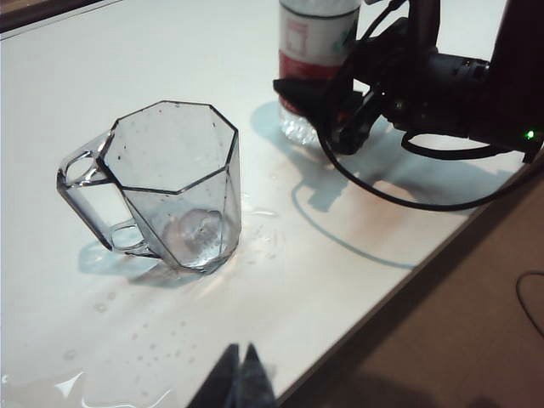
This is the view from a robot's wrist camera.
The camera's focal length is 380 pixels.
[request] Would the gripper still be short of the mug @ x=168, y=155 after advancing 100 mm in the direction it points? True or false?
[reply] True
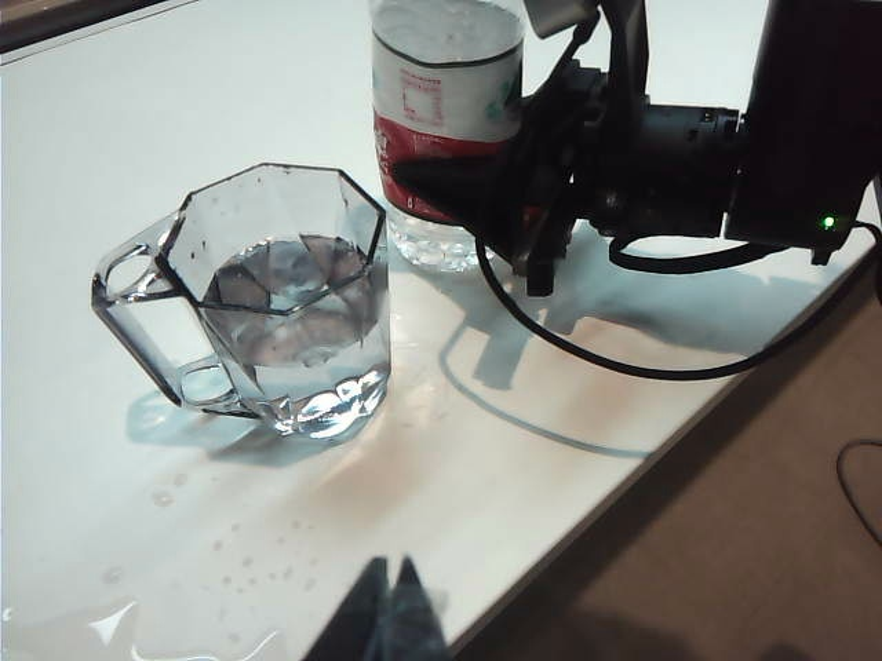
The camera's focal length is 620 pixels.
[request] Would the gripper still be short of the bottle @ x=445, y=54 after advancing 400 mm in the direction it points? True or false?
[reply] False
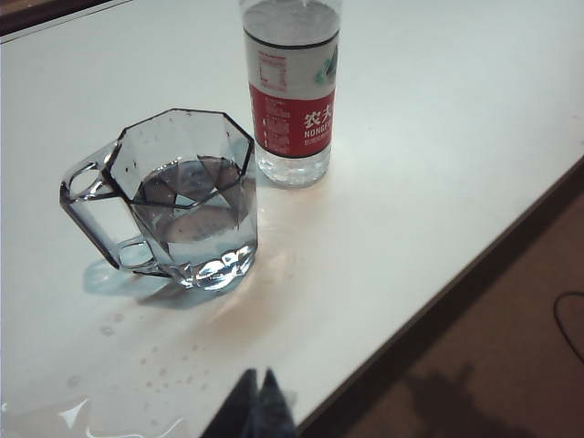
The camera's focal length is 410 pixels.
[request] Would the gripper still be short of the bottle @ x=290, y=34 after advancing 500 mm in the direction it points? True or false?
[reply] False
